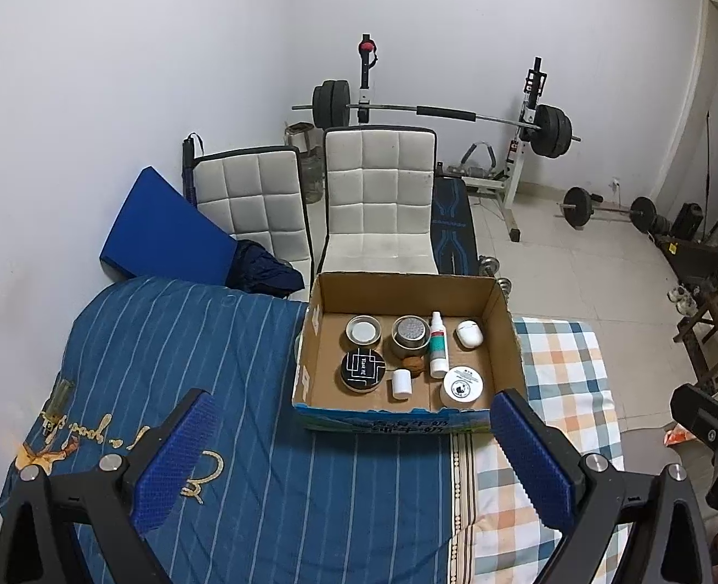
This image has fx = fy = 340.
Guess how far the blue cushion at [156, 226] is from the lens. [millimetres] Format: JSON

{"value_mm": 777}

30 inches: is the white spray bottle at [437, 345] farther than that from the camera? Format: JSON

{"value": false}

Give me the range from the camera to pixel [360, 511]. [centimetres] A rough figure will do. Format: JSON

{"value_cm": 42}

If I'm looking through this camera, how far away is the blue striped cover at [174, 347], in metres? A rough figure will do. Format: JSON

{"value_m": 0.58}

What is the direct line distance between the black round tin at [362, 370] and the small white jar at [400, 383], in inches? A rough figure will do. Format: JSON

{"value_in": 3}

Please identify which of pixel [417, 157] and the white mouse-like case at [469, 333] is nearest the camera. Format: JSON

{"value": "white mouse-like case at [469, 333]"}

